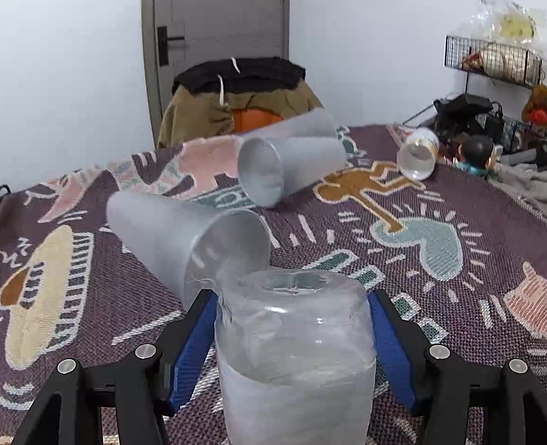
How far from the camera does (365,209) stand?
341 mm

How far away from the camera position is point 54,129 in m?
1.22

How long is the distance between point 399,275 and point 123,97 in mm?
1629

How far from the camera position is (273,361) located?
0.270ft

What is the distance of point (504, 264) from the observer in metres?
0.23

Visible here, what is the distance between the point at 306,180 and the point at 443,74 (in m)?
0.79

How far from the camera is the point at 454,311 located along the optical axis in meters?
0.20

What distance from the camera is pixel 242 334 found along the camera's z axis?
0.298 ft

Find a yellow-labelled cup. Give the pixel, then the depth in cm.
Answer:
(417, 158), 39.4 cm

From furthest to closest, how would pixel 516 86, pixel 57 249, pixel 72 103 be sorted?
pixel 72 103 → pixel 516 86 → pixel 57 249

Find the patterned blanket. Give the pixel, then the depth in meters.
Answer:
(453, 315), 0.196 meters

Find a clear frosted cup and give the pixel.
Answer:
(295, 381)

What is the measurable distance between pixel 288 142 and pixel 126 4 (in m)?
1.53

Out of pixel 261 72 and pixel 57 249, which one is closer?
pixel 57 249

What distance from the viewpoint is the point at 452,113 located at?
483 millimetres

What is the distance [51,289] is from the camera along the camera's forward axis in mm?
230

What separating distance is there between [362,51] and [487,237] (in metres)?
1.11

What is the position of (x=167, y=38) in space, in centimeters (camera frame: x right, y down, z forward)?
(-59.7, -99.9, 127.3)

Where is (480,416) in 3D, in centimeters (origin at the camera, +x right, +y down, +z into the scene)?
(13.5, 13.2, 12.2)

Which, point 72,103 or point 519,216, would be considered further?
point 72,103
